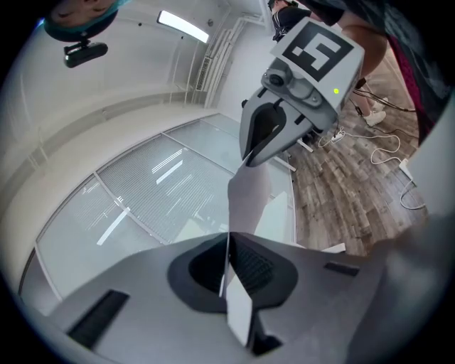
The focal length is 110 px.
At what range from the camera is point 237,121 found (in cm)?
254.7

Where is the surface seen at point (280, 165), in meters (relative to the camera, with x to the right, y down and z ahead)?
(1.003, -0.328, 1.892)

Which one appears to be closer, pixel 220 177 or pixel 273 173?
pixel 220 177

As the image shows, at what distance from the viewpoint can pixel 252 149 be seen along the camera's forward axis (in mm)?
145

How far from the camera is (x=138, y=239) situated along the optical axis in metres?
0.578

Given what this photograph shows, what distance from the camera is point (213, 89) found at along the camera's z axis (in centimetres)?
208.2

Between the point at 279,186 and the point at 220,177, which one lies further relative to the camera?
the point at 279,186

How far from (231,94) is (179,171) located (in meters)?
2.532

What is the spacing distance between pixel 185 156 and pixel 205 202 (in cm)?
61.3

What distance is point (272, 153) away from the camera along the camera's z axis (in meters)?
0.126

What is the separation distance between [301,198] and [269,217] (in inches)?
43.18

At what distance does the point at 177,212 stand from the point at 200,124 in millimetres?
1657

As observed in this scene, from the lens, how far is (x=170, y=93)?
167.5 cm

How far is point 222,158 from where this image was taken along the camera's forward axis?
54.37 inches

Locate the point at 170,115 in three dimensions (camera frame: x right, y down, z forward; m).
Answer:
(-1.006, -1.222, 1.618)

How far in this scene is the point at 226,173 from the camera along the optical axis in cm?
126.9

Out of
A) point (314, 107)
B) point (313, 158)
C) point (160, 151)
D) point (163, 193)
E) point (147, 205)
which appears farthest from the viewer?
point (313, 158)
